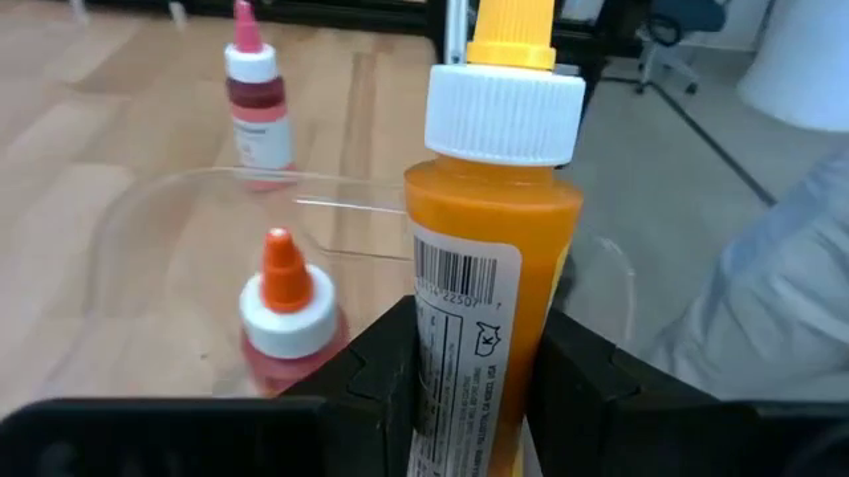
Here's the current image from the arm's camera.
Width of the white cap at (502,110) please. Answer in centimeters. 1.6 cm
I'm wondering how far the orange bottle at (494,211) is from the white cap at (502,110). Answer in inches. 0.6 in
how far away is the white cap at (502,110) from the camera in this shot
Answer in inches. 2.7 in
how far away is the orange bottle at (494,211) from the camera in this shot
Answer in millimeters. 70 mm
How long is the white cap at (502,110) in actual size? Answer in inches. 1.0 in
